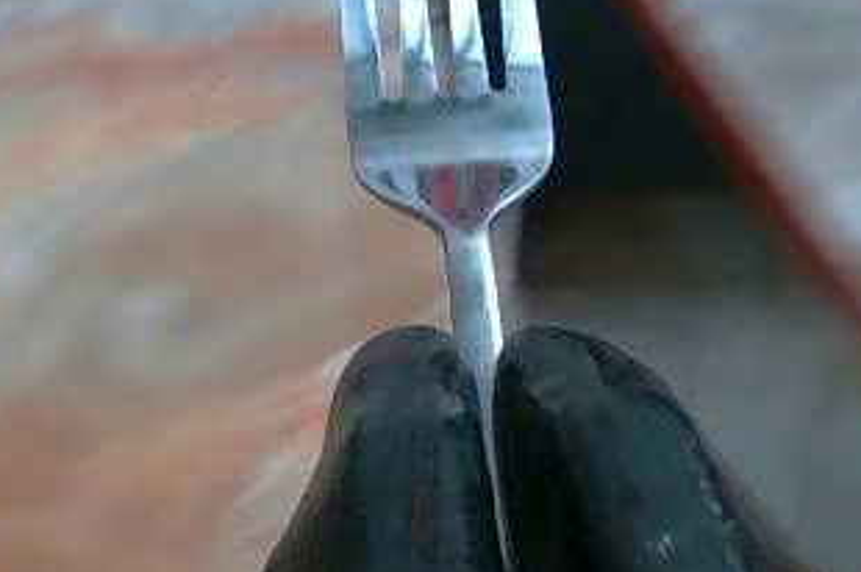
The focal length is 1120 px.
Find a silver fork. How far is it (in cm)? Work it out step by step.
Location: (451, 151)
Edge pixels: (348, 133), (548, 106)
Apparent size = √((548 − 348)² + (133 − 106)²) = 202 px
Actual size ≈ 2.3 cm
Depth = focal length × actual size / apparent size = 1120 × 2.3 / 202 = 12.8 cm
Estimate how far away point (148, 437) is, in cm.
26.5
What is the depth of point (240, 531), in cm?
24.1
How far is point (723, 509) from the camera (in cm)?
6.6
